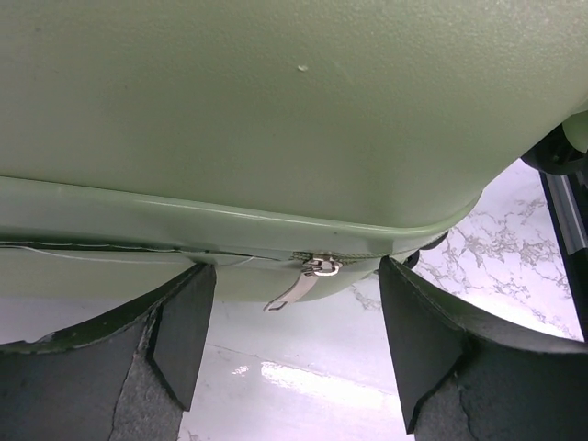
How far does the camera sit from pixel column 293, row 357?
23.1 cm
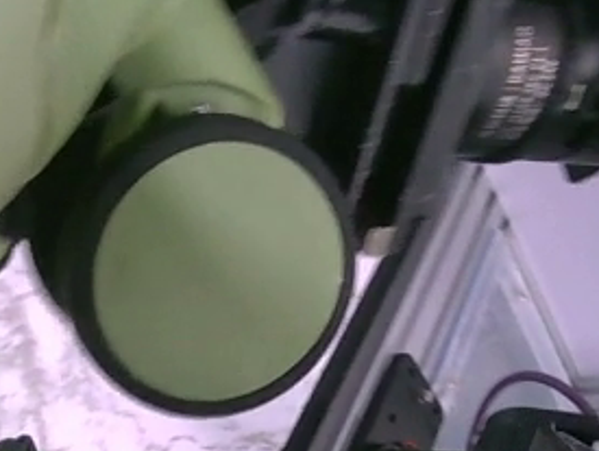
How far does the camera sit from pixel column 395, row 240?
21.9 cm
